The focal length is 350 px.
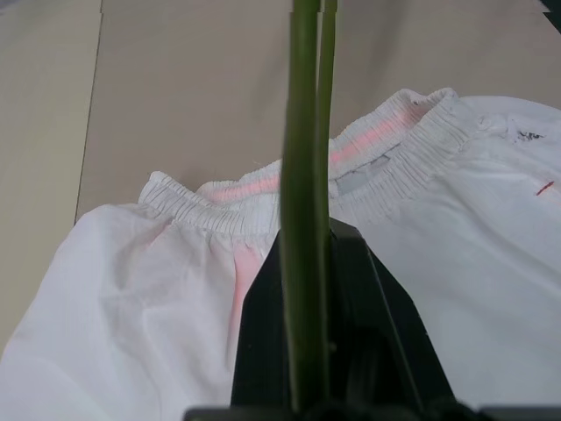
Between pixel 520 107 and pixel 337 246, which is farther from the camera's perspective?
pixel 520 107

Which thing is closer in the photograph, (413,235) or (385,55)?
(413,235)

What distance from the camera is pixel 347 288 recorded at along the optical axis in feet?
0.216

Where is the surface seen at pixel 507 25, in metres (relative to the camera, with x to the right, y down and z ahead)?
(0.159, -0.129, 0.235)

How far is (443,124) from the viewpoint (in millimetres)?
185

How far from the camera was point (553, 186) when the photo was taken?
17.1 centimetres

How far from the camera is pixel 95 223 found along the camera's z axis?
0.208m

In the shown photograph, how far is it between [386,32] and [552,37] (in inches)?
4.30

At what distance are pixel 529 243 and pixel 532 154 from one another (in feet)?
0.155

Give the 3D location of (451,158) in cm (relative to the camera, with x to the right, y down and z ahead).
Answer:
(9.6, -2.9, 18.9)

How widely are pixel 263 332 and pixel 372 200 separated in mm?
160

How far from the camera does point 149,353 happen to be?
0.597 ft

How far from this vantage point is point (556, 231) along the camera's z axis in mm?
169

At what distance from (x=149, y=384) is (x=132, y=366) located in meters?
0.013

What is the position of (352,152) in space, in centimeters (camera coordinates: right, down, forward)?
(4.7, -3.8, 22.0)

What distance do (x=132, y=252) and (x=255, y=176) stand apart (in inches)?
3.77

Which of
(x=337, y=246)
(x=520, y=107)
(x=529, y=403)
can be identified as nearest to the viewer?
(x=337, y=246)

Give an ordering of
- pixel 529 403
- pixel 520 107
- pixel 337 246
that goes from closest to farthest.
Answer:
1. pixel 337 246
2. pixel 529 403
3. pixel 520 107

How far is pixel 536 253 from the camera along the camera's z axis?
6.72 inches

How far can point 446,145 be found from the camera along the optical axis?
187mm

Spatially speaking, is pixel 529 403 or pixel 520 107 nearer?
pixel 529 403

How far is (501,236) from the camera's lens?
0.179 metres

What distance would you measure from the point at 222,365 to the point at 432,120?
0.171 meters
